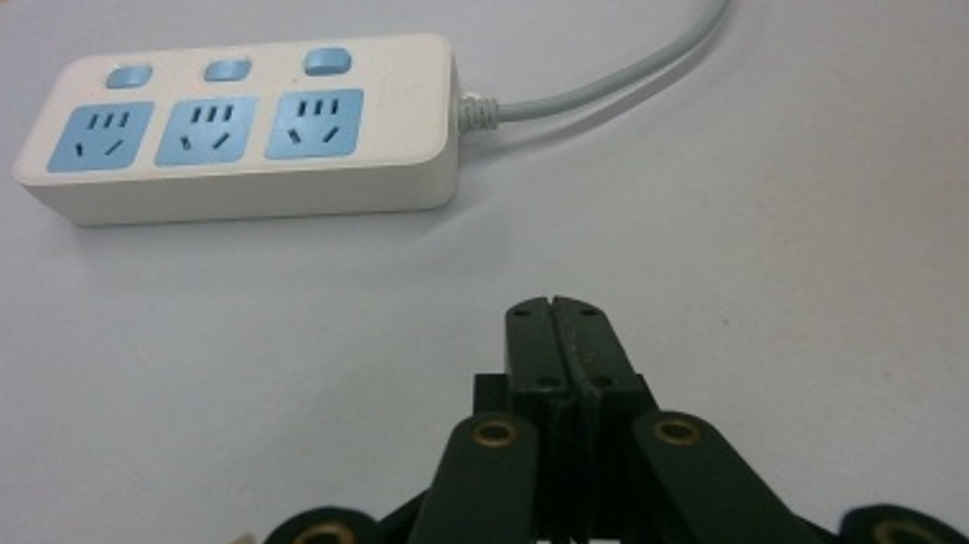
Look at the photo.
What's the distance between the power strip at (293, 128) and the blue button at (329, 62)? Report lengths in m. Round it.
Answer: Around 0.03m.
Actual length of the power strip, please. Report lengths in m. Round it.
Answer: It comes to about 0.17m.
